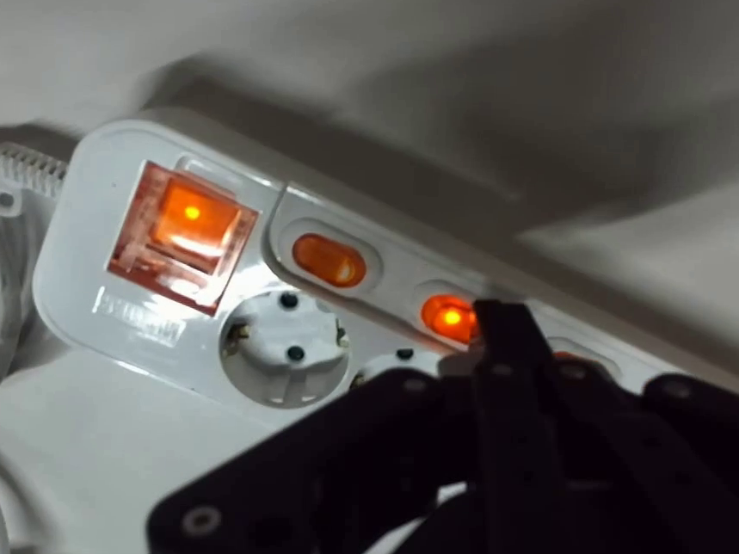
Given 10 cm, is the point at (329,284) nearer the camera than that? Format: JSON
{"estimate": false}
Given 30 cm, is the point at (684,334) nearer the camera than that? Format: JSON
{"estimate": true}
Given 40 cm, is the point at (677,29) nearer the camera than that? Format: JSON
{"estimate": true}
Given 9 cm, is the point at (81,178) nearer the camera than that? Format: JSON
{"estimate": false}
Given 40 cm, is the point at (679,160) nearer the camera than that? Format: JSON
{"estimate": true}
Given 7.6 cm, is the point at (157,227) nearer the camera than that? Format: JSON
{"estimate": false}
